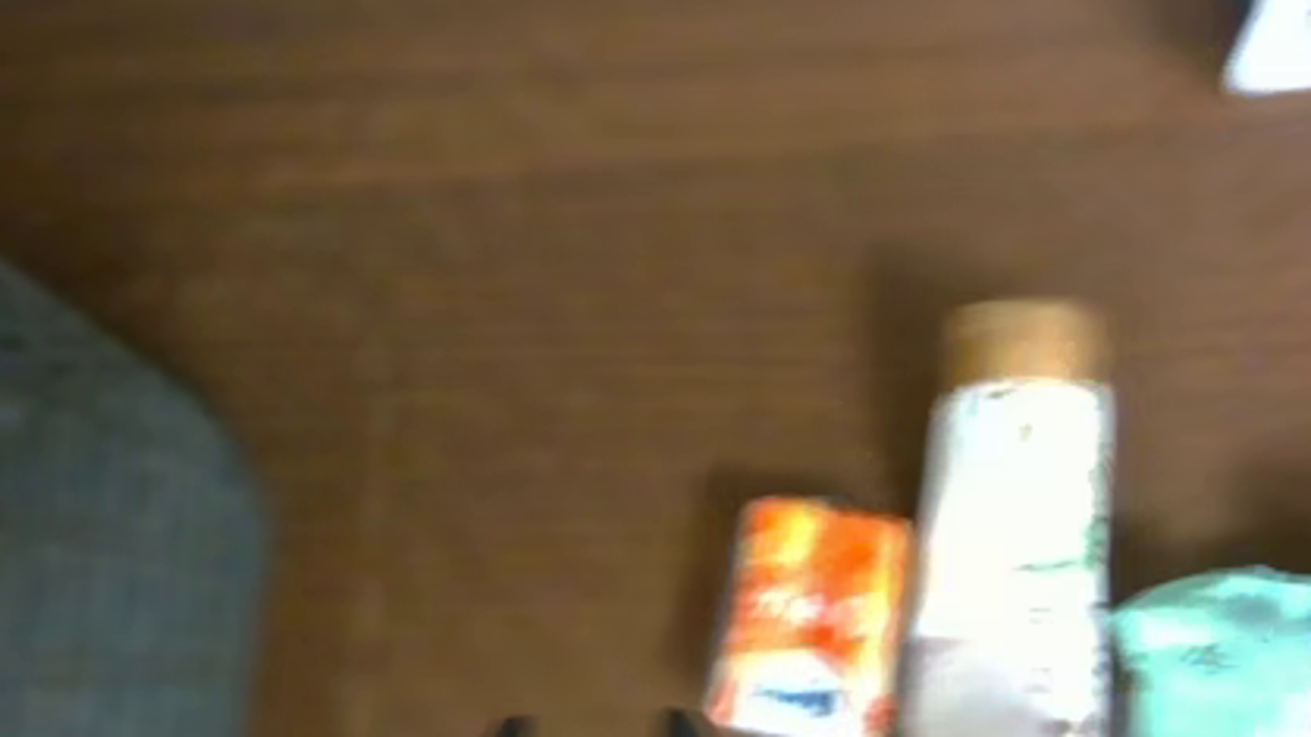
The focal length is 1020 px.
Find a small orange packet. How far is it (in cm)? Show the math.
Location: (807, 650)
Endpoints: (730, 607), (899, 641)
Size in pixels = sqrt((899 - 730)^2 + (641 - 607)^2) = 172 px
Actual size: about 5.5 cm
Depth = focal length * actual size / size in pixels = 1020 * 5.5 / 172 = 32.6 cm
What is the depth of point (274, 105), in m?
0.462
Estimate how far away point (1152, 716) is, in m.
0.293
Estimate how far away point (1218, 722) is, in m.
0.279
